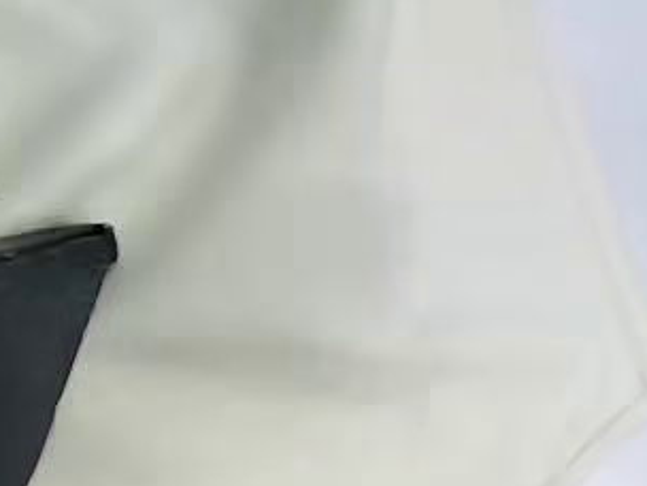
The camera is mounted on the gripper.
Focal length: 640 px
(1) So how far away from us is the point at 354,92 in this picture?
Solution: approx. 14.0 cm
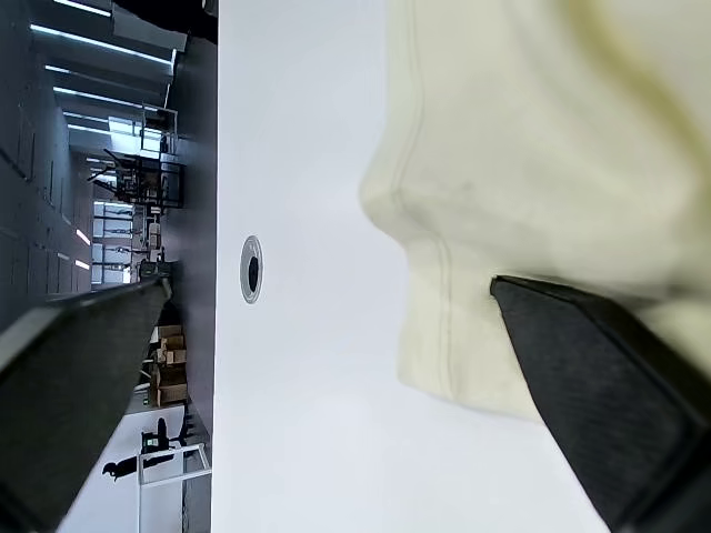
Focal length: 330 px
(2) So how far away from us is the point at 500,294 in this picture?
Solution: approx. 8.6 cm
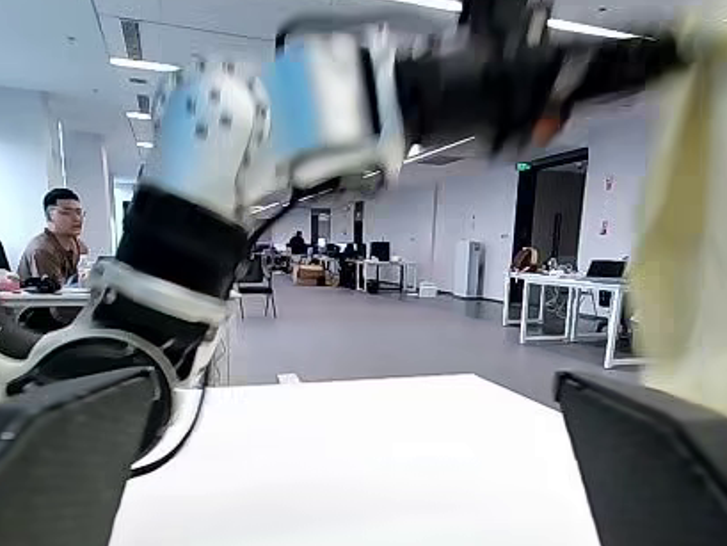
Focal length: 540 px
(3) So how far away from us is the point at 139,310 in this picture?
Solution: approx. 28.0 cm
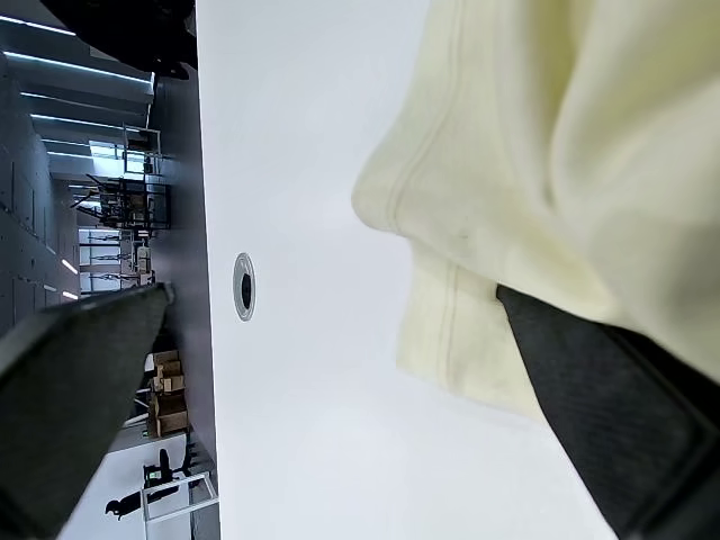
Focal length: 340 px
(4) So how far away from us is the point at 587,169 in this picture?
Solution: approx. 6.1 cm
